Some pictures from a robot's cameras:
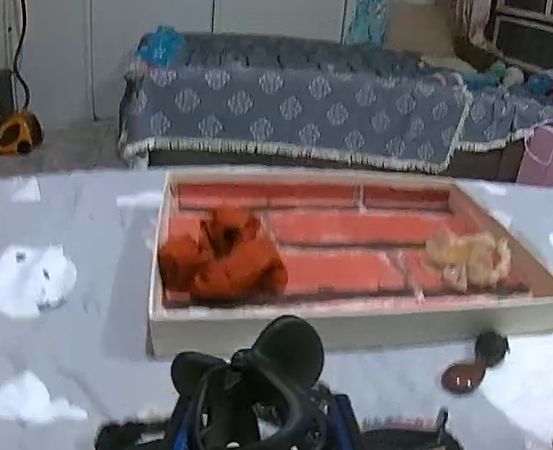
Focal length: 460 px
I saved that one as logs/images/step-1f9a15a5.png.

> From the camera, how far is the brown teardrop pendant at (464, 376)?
0.27 m.
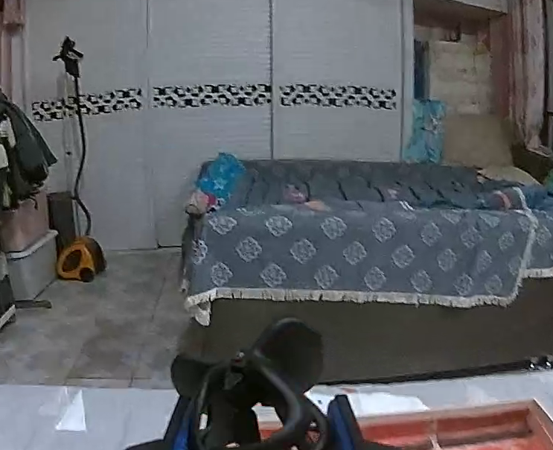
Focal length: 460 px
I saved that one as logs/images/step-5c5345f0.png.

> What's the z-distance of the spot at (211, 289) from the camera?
1.48 m.
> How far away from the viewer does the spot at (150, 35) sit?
3.14 m.
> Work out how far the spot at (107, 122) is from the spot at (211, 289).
2.30 m.
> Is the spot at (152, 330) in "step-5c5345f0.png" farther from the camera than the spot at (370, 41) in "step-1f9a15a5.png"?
No.
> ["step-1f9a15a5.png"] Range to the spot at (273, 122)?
1.58 m.
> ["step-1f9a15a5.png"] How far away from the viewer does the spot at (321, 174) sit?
0.50 m.
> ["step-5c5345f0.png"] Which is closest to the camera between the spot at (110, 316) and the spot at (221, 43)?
The spot at (110, 316).
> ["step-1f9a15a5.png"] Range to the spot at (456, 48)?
3.42 m.
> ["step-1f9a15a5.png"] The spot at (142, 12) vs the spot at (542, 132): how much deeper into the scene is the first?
1.31 m.
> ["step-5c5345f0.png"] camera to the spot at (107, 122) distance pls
3.26 m.
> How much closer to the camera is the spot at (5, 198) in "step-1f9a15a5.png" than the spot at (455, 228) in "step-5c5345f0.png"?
1.09 m.
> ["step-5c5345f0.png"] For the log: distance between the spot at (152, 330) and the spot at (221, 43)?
2.14 m.
